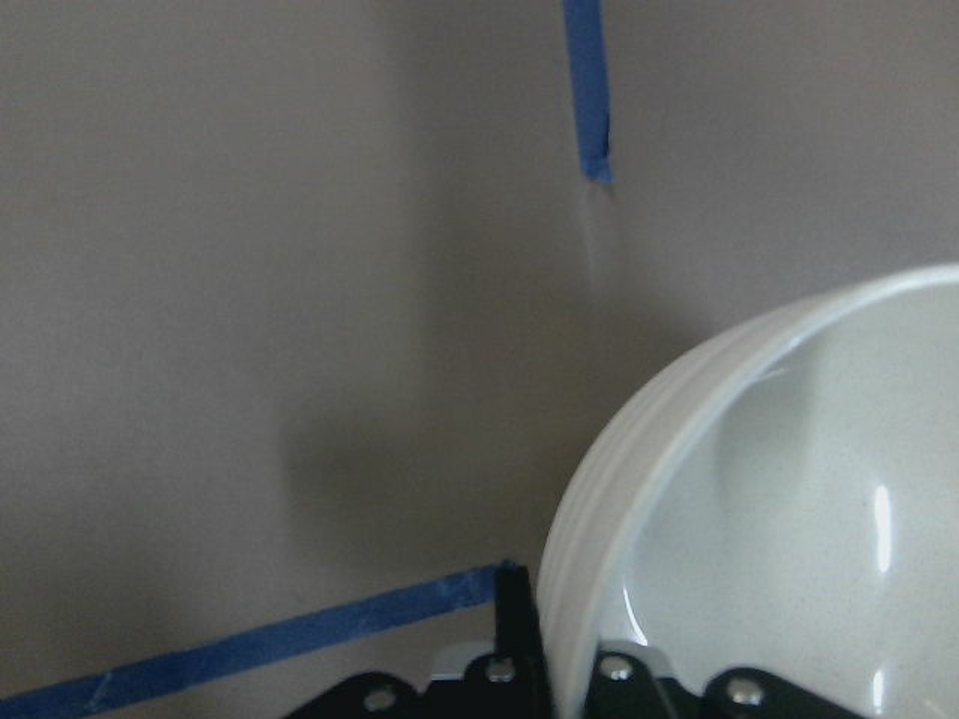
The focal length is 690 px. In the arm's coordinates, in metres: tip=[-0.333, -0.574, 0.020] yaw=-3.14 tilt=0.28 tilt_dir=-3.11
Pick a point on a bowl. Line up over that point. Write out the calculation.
Bowl: at (779, 496)
Where the gripper would land: (504, 569)
Offset right in the picture ≈ 0.069 m
Offset up in the picture ≈ 0.019 m
Picture right, in the arm's axes = (cos(yaw), sin(yaw)) = (cos(-3.14), sin(-3.14)) = (-1.000, -0.002)
Picture up, in the arm's axes = (-sin(yaw), cos(yaw)) = (0.002, -1.000)
Move = offset right * picture right + offset up * picture up = 0.069 * (-1.000, -0.002) + 0.019 * (0.002, -1.000) = (-0.069, -0.019) m
Goal = tip + move = (-0.333, -0.574) + (-0.069, -0.019) = (-0.402, -0.593) m
Length of the move = sqrt((-0.069)^2 + (-0.019)^2) = 0.072 m
Lined up already (within 0.02 m)? 0.072 >= 0.02, so no
